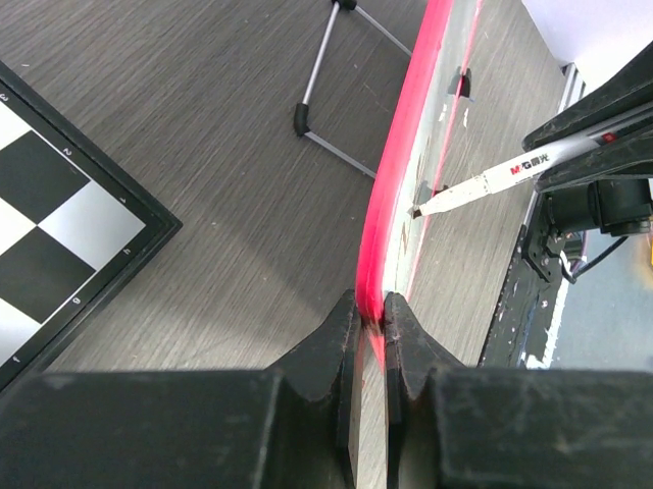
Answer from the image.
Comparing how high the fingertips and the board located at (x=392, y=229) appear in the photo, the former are lower.
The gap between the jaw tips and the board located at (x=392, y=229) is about 4.0 centimeters.
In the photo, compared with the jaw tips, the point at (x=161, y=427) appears lower.
